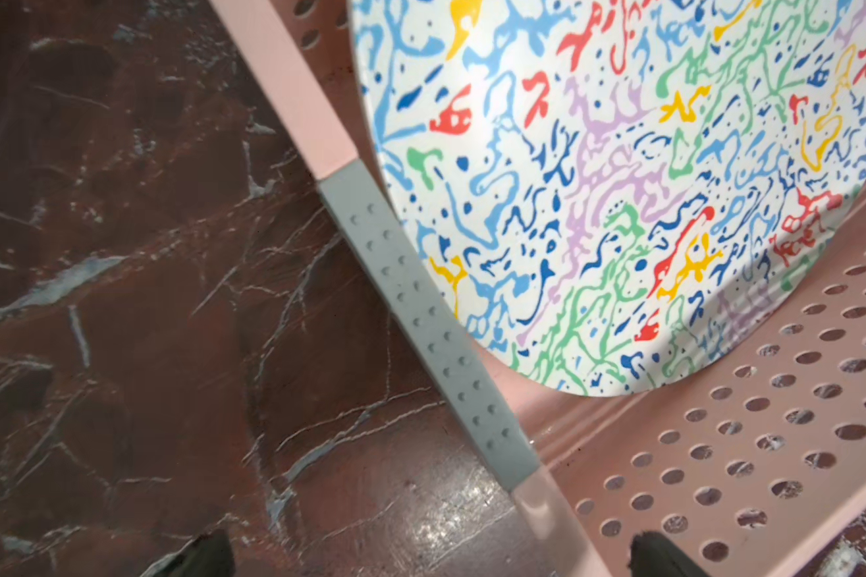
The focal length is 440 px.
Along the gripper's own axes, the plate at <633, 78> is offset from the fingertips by 71 millimetres to the right, 83 millimetres up and 107 millimetres forward.
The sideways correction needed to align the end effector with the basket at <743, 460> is 109 millimetres to the right.
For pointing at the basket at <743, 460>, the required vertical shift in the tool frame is down.
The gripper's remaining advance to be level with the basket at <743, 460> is 51 millimetres.
